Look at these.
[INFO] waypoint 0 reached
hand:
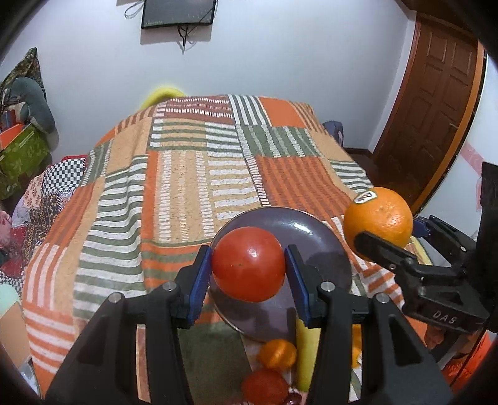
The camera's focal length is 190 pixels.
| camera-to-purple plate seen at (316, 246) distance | 10.2 inches |
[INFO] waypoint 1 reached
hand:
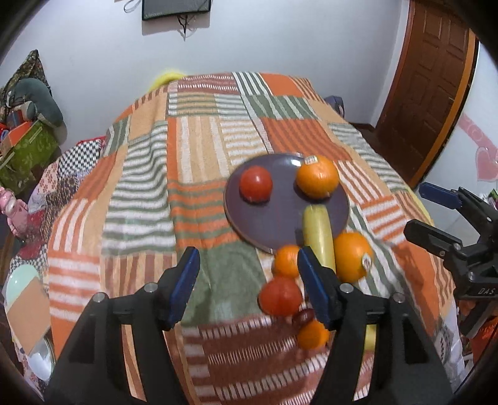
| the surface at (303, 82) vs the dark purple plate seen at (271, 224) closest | the dark purple plate seen at (271, 224) |
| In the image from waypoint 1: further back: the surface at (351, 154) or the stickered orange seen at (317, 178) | the surface at (351, 154) |
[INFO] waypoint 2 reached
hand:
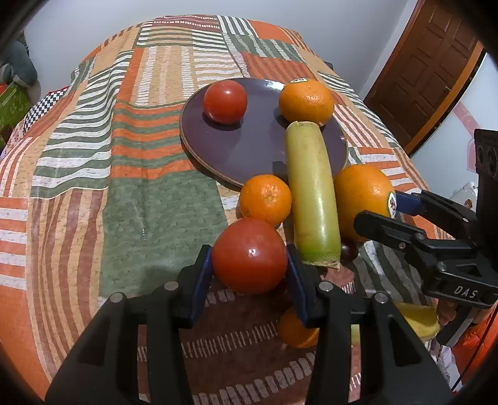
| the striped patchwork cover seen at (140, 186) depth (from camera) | 5.7 inches |
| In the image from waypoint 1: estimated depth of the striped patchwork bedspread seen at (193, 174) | 12.3 inches |
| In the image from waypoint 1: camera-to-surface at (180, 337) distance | 5.9 inches |
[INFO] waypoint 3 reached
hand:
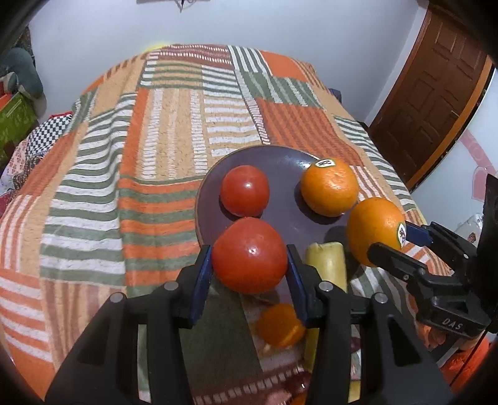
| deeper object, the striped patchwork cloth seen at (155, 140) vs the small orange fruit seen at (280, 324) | the striped patchwork cloth |
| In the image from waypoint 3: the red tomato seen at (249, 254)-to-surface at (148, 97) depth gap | 6.0 inches |
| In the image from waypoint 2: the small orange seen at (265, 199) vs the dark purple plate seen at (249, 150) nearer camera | the small orange |
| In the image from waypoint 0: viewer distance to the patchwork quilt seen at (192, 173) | 13.0 inches |
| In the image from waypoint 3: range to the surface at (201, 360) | 4.3 inches |
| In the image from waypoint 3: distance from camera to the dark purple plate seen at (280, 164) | 9.4 inches |
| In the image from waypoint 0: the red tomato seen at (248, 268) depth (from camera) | 3.8 inches |
